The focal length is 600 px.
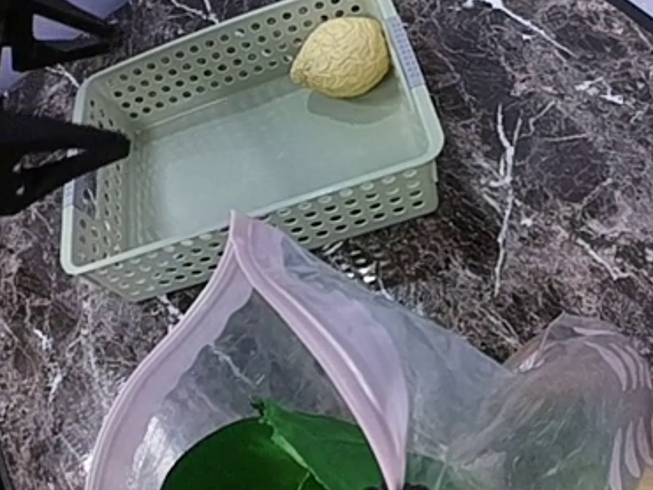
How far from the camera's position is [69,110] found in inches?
25.32

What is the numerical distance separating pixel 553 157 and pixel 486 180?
5.7 cm

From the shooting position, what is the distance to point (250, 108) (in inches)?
21.82

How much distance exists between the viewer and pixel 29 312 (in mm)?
527

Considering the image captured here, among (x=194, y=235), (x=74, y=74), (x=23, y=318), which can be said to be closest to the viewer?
(x=194, y=235)

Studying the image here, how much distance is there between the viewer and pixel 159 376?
16.9cm

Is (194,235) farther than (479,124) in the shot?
No

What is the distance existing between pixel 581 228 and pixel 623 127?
0.102 metres

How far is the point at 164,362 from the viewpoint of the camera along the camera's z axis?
16.9 cm

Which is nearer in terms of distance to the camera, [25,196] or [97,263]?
[25,196]

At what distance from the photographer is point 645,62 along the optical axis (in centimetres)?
46.2

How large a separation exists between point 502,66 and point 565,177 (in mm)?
128

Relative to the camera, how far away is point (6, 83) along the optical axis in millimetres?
719

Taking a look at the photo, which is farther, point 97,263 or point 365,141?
point 365,141

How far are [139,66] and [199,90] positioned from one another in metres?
0.064

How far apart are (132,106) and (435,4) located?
0.313 metres

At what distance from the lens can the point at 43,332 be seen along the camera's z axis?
511 mm

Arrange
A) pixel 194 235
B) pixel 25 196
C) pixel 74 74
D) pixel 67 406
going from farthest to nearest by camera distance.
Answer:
pixel 74 74 → pixel 67 406 → pixel 194 235 → pixel 25 196

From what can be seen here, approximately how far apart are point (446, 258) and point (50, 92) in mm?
527

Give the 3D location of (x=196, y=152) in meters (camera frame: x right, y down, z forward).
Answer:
(-0.122, -0.084, 0.548)

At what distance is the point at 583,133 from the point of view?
0.450 meters

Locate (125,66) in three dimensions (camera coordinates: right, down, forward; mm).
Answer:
(-186, -159, 517)

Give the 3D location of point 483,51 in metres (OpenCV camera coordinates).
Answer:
(0.141, -0.175, 0.515)
